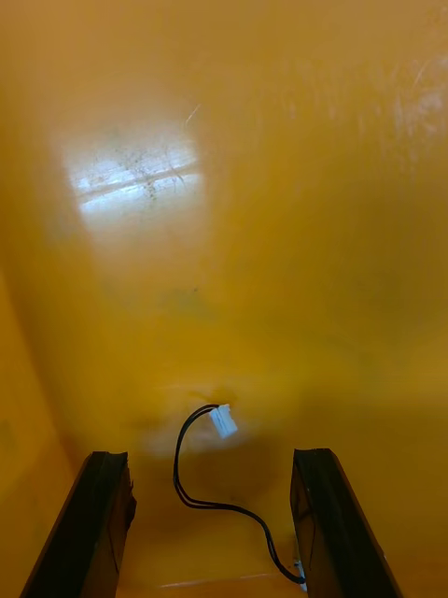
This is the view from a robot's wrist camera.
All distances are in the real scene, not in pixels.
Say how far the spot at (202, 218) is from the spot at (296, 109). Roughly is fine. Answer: 4 centimetres
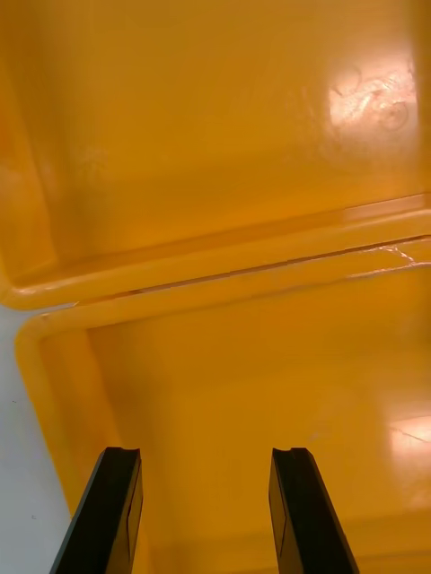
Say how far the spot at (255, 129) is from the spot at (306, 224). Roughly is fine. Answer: 8 centimetres
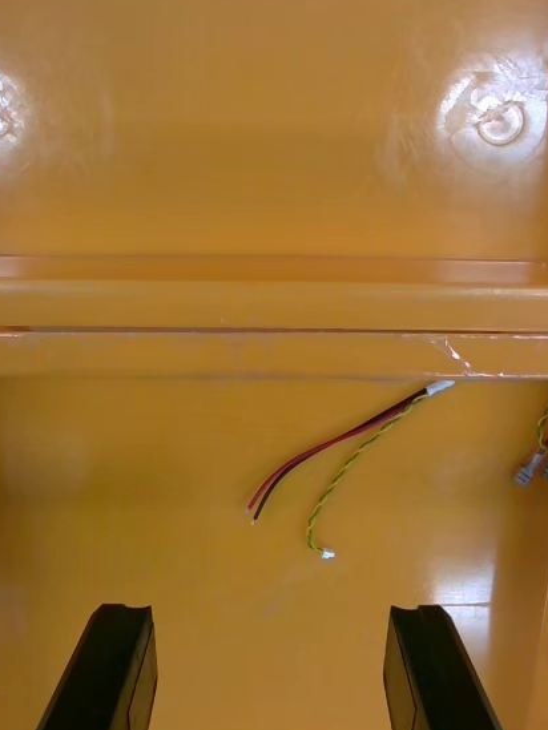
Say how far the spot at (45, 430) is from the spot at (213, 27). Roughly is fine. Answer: 19 centimetres
